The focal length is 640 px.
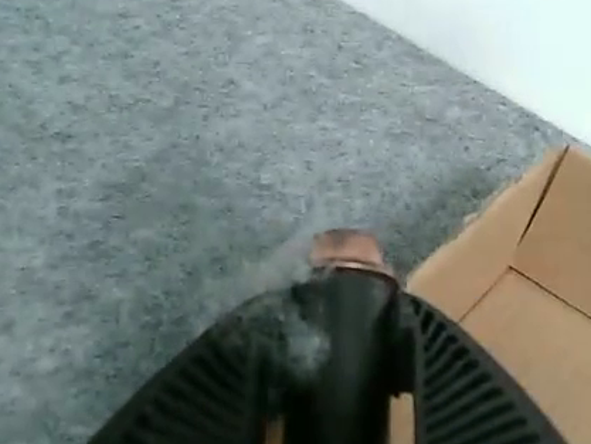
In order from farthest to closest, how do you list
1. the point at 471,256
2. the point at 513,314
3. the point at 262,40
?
1. the point at 262,40
2. the point at 513,314
3. the point at 471,256

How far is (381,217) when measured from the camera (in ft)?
0.695

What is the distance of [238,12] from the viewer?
0.939 feet

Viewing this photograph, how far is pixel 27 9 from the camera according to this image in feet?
0.887

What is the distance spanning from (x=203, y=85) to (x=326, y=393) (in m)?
0.167

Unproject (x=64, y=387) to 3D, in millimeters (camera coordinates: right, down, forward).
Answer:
(-55, 40, 165)

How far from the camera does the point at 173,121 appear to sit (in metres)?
0.234

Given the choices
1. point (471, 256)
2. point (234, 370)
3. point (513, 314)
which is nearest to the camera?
point (234, 370)

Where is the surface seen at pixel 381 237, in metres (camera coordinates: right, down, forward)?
(0.028, 0.005, 0.206)

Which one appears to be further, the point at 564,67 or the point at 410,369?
the point at 564,67

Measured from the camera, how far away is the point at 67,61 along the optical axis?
0.250 meters

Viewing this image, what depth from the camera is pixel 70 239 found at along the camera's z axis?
19.5 cm

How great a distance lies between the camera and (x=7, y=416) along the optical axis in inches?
6.29

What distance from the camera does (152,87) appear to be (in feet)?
0.805

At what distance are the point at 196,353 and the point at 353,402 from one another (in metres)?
0.027

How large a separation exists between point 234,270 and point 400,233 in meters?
0.055

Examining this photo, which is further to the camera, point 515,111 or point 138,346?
point 515,111

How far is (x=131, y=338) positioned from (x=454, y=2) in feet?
0.629

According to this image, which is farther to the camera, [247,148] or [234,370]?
[247,148]

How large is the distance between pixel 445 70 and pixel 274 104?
0.268 feet

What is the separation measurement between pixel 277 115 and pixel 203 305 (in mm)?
88

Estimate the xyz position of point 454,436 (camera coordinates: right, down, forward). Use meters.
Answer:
(0.022, 0.030, 0.089)

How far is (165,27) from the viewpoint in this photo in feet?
0.893
